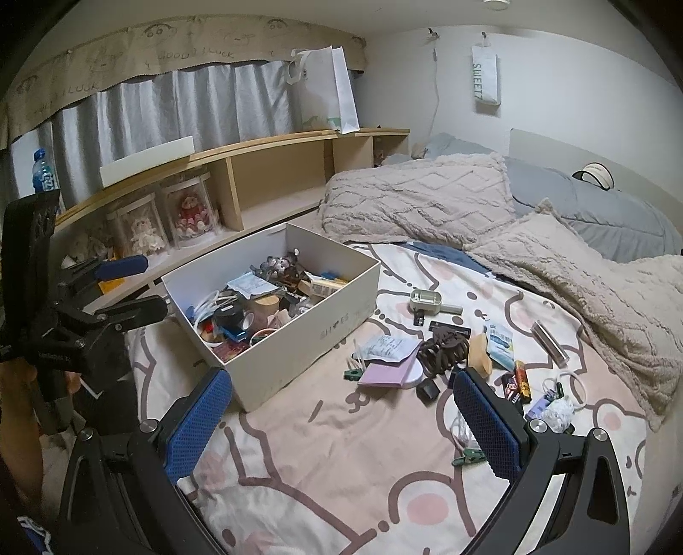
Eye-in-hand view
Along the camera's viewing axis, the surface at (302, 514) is 20.6 centimetres out.
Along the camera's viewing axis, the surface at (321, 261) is 54.2 centimetres out.
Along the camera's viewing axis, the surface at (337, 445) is 28.3 centimetres out.
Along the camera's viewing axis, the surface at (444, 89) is 94.7 centimetres out.
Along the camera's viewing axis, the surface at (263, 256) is 55.7 centimetres out.
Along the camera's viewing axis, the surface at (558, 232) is 56.9 centimetres out.
